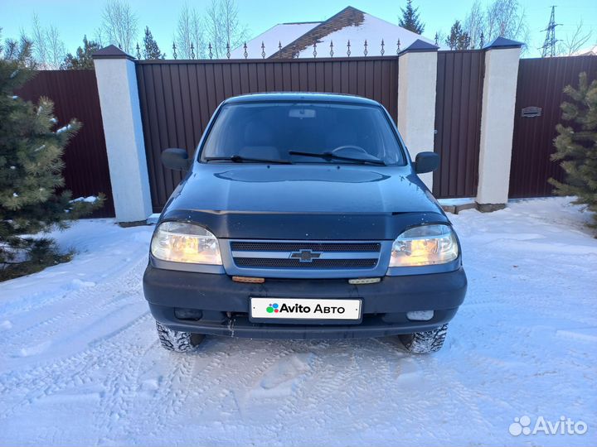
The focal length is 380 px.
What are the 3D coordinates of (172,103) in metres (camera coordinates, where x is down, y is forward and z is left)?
(-1.98, 6.23, 2.09)

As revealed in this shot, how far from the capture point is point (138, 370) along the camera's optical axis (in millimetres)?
2291

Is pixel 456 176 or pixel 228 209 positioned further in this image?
pixel 456 176

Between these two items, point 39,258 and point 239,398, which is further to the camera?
point 39,258

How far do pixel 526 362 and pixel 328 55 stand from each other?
20.4m

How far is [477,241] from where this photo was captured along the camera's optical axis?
16.3 ft

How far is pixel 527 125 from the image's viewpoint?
670 centimetres

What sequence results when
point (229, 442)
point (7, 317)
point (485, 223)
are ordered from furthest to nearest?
point (485, 223)
point (7, 317)
point (229, 442)

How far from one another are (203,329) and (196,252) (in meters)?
0.41

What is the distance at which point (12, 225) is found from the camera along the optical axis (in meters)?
3.88

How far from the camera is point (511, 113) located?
621 cm

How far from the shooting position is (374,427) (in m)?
1.84

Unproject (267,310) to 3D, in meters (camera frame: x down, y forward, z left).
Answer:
(0.44, 1.90, 0.16)

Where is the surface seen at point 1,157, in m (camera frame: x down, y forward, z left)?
(-0.65, 3.70, 2.91)

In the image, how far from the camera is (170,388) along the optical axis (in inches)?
83.6

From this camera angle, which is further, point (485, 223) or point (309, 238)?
point (485, 223)

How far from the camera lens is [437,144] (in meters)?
6.70

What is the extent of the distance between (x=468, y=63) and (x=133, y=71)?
5.48 m

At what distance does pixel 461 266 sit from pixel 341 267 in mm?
738

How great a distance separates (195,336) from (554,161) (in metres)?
7.10

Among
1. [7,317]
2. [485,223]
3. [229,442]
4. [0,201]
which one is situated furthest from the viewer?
[485,223]

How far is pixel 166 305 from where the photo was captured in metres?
1.99

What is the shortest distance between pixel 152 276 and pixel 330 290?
3.11 feet
